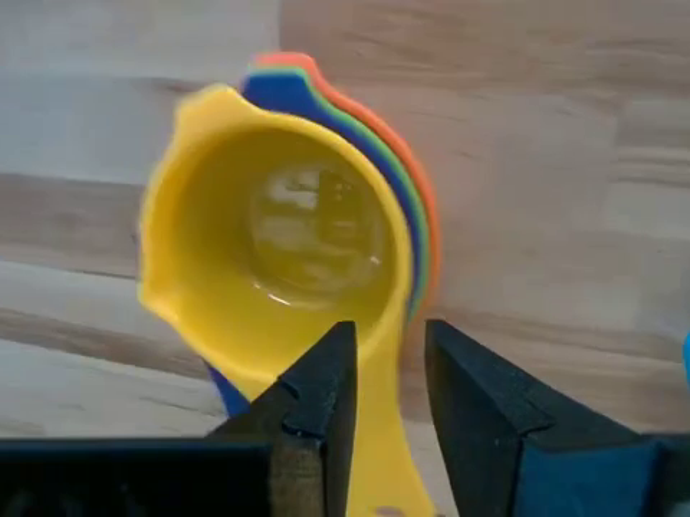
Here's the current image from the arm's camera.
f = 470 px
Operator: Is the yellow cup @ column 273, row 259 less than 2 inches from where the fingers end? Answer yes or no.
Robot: No.
